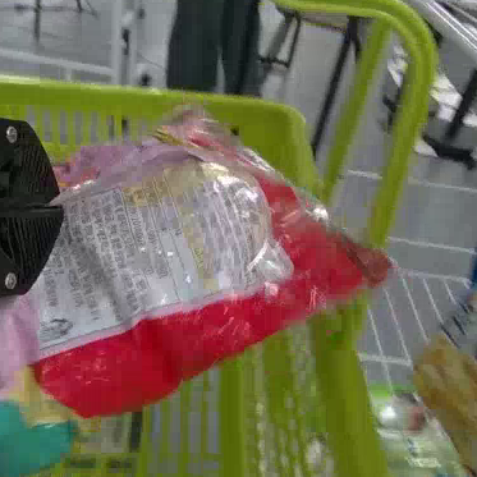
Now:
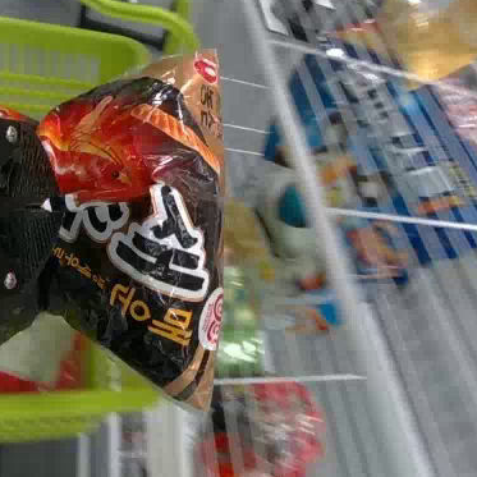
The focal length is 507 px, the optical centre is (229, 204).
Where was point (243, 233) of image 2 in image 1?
[462, 393]
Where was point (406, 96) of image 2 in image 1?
out of view
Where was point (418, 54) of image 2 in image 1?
out of view
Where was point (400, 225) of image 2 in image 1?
out of view
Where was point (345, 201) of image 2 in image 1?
out of view
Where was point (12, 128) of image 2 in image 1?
on the gripper
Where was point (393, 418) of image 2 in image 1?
out of view
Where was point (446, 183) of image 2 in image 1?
out of view
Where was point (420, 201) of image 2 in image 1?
out of view
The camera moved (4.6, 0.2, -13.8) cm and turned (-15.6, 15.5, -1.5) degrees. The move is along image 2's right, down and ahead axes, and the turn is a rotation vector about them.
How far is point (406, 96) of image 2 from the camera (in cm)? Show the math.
In image 1: out of view, so can't triangulate
Depth by eye ≈ 46.2 cm
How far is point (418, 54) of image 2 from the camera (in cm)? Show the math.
In image 1: out of view, so can't triangulate
Depth by eye ≈ 43.8 cm
